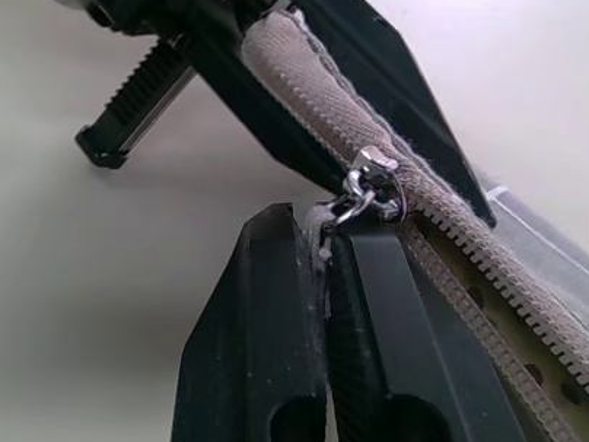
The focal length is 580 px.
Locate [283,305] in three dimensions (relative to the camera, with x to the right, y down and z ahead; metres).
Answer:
(-0.001, 0.010, 0.066)

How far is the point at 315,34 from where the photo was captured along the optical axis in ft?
0.350

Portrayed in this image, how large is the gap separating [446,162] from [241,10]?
0.165 feet

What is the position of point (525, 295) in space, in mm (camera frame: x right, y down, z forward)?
(33, 11, 86)

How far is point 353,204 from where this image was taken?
0.283ft

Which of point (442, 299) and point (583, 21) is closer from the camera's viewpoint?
point (442, 299)

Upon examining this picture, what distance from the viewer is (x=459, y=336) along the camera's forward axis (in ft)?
0.218

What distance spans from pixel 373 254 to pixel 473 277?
2.2 cm

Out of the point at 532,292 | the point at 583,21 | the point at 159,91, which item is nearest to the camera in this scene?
the point at 532,292

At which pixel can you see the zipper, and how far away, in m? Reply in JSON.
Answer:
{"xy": [519, 295], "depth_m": 0.086}

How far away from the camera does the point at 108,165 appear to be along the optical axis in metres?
0.158

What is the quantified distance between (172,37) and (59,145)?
65 millimetres

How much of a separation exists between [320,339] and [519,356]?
0.037 meters

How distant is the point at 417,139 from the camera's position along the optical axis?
0.102m

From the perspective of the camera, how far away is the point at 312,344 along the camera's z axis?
0.206 ft

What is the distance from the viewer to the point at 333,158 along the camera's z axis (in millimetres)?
98

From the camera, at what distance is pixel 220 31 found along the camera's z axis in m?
0.110

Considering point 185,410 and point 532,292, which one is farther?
point 532,292
